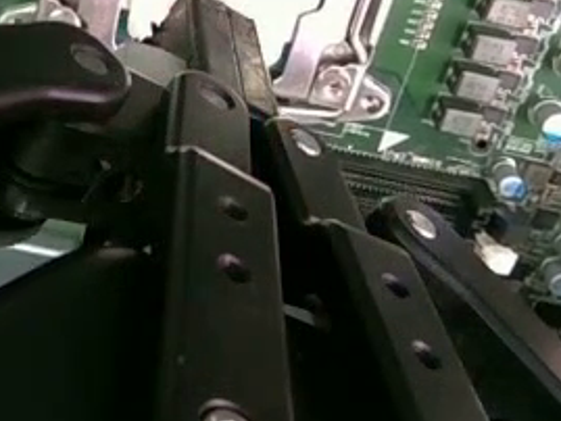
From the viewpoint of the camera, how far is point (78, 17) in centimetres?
19.6

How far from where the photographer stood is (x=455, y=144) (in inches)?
9.12

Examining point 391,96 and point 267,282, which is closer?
point 267,282

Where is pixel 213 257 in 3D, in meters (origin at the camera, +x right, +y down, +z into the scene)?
(-0.007, 0.005, 0.086)

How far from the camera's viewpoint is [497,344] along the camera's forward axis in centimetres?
11.4

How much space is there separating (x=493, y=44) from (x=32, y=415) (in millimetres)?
166

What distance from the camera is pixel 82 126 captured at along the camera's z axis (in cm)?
10.7

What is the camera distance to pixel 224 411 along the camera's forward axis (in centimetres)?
7.0

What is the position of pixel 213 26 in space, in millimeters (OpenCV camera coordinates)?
(-12, -34, 149)

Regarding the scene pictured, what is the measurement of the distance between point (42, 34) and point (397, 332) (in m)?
0.060

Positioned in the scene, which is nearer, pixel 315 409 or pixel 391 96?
pixel 315 409

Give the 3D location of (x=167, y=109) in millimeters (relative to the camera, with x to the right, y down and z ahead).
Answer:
(-16, -14, 114)

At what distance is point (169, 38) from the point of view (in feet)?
0.494

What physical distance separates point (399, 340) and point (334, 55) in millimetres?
127

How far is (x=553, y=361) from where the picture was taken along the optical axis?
0.114m

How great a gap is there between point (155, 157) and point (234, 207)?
0.052ft

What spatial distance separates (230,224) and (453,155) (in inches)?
5.92

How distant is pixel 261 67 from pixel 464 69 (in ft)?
0.268

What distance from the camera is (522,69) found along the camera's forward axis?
0.719 ft

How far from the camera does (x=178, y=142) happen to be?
0.105 metres
